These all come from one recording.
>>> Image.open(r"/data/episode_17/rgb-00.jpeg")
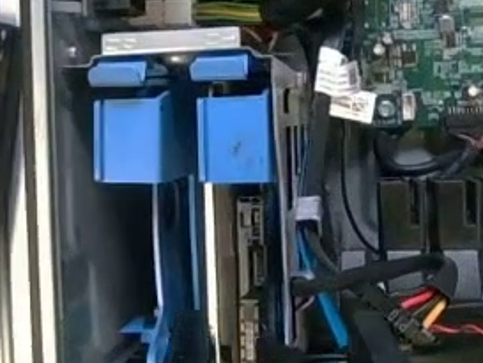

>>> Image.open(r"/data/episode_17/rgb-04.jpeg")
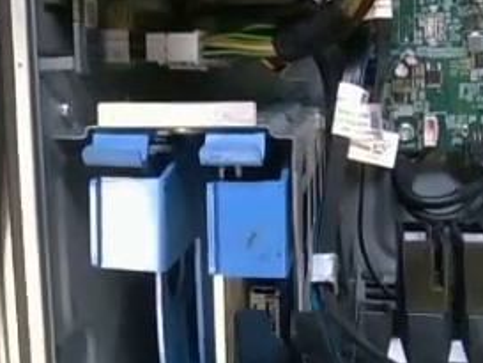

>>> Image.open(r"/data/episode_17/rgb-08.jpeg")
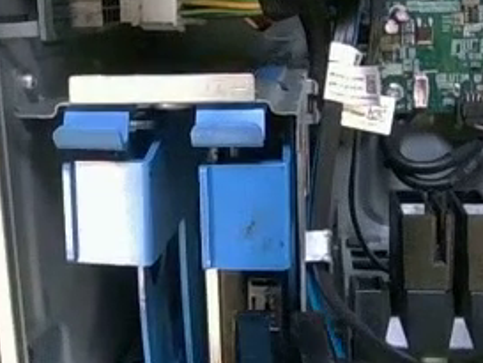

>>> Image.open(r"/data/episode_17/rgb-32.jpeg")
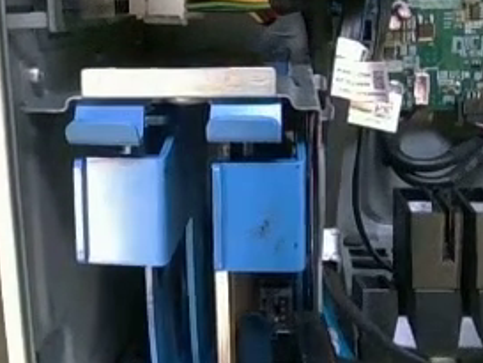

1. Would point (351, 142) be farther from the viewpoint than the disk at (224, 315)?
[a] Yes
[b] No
[a]
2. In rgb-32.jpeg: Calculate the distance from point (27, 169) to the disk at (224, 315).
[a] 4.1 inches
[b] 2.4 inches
[b]
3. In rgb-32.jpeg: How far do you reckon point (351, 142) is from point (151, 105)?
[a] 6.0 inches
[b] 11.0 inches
[a]
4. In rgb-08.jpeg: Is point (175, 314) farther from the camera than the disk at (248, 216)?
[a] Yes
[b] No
[a]
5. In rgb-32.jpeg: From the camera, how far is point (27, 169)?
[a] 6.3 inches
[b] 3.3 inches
[a]
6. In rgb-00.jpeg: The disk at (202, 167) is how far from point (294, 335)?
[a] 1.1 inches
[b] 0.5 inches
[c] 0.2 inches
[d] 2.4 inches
[d]
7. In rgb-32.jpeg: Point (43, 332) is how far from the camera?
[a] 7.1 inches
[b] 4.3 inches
[a]
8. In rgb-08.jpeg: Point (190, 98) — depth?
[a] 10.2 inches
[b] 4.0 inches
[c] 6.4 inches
[c]
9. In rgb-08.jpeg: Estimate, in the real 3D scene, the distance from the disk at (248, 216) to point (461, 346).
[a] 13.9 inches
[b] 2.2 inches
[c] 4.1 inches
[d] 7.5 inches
[c]
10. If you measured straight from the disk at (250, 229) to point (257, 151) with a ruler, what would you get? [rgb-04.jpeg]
0.9 inches.
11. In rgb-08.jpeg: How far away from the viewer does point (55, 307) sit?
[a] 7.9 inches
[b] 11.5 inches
[a]
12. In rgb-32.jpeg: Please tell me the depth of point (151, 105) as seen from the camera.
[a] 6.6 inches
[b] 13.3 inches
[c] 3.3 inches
[a]
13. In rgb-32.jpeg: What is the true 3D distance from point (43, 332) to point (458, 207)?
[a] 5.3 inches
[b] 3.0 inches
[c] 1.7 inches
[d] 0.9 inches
[a]
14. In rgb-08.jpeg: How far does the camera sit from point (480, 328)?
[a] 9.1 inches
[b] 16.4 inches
[a]
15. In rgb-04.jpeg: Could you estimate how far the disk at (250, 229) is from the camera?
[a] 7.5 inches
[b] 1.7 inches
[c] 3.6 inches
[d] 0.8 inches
[a]
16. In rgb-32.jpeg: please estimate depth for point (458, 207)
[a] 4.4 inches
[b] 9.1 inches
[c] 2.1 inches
[b]
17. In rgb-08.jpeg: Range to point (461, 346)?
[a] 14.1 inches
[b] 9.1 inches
[b]
